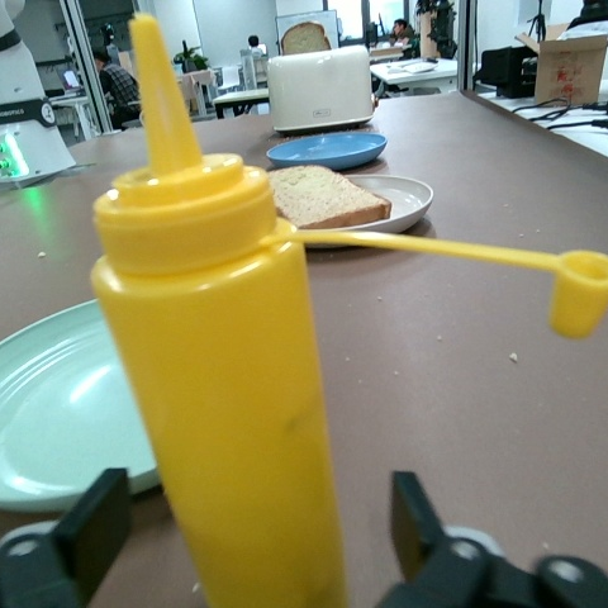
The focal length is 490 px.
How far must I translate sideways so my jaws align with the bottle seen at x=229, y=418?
Left by 0.4 centimeters.
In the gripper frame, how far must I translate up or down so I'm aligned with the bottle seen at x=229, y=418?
Up by 4.2 centimeters.
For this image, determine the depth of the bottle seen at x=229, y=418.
Around 10.6 centimeters.
